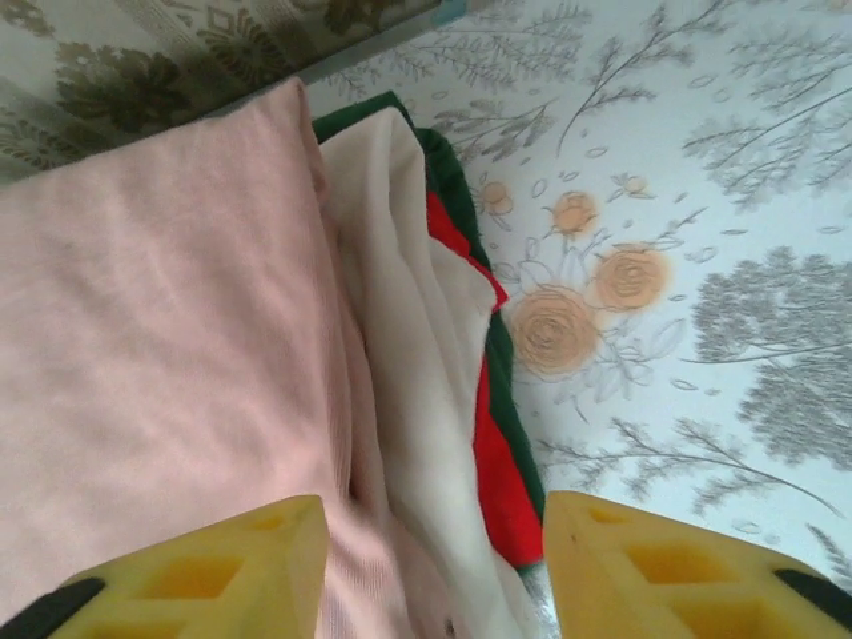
Operator: Could you tell me how far to the left or right the pink fabric @ (184, 382) is from the fingers?
a) right by 63 mm
b) left by 63 mm
Robot: b
Operator: If the hand keeps moving straight where it points, how far until the fingertips are level with the pink fabric @ (184, 382)?
a) 23 mm
b) 7 mm
c) 13 mm
d) 42 mm
Robot: d
